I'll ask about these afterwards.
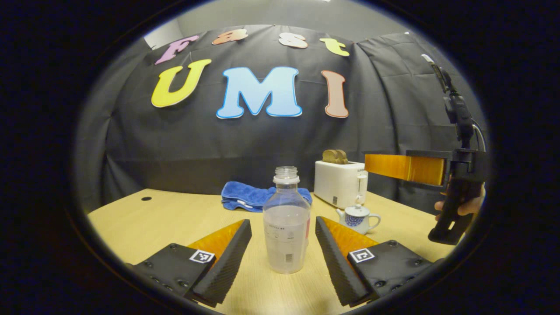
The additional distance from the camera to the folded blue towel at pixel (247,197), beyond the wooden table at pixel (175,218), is 20.0cm.
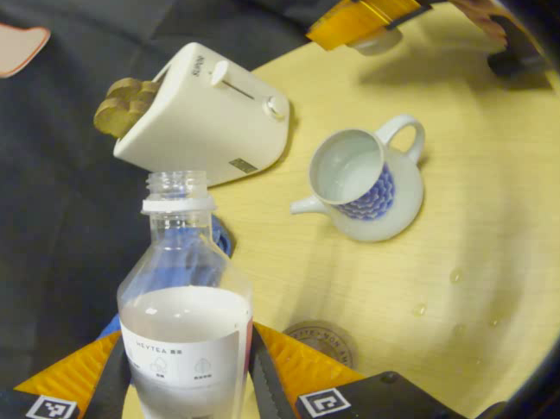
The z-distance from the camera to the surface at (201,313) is 8.9cm.
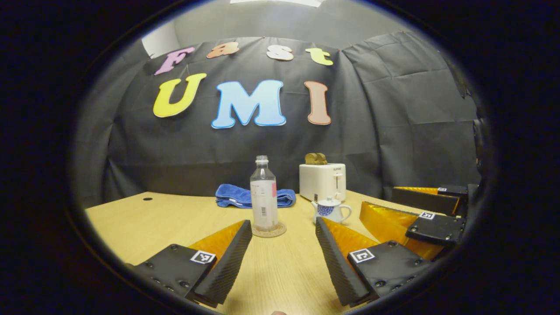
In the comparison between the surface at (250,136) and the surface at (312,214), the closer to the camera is the surface at (312,214).
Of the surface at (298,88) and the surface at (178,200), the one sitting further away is the surface at (298,88).
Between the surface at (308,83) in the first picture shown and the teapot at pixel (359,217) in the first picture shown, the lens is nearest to the teapot at pixel (359,217) in the first picture shown.
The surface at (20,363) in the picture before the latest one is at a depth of 25.7cm.
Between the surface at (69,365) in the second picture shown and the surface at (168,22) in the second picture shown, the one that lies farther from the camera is the surface at (168,22) in the second picture shown.
